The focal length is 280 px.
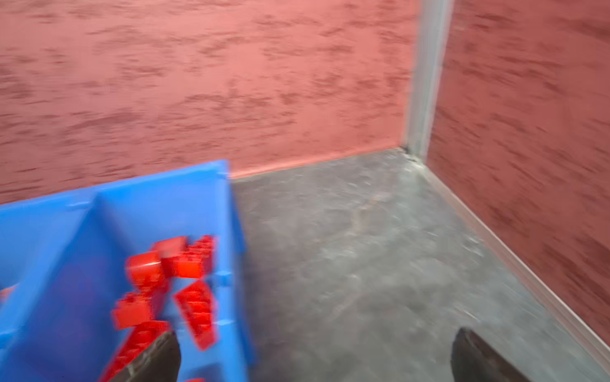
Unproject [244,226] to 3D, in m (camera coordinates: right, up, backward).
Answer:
(-0.089, -0.048, -0.414)

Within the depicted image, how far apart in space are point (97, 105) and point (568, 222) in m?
0.649

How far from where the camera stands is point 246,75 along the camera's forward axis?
453 millimetres

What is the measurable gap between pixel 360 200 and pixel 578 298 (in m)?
0.277

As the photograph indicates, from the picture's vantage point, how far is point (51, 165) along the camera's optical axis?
47.1 cm

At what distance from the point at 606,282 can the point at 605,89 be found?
0.182 metres

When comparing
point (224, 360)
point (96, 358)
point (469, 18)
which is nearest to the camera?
point (224, 360)

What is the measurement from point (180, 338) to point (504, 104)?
0.471 m

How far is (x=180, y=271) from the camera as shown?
12.90 inches

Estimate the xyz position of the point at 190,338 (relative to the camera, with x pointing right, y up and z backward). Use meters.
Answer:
(-0.116, -0.140, -0.290)

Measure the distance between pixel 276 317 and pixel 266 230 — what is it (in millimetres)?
128

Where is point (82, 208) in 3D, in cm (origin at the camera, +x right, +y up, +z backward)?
(-23.2, -1.7, -29.8)

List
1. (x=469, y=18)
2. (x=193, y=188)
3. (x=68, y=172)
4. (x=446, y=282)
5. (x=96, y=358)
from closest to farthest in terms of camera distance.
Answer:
(x=96, y=358) < (x=446, y=282) < (x=193, y=188) < (x=469, y=18) < (x=68, y=172)

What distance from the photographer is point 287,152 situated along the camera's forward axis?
0.545 metres

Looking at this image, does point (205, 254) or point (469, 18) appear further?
point (469, 18)

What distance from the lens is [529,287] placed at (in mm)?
297

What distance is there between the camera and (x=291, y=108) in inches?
19.64

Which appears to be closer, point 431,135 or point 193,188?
point 193,188

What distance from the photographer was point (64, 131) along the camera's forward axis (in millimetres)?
445

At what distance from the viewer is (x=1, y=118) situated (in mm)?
419

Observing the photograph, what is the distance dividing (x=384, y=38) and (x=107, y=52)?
1.392 ft

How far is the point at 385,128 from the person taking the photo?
1.851 feet

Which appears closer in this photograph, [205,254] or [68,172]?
[205,254]
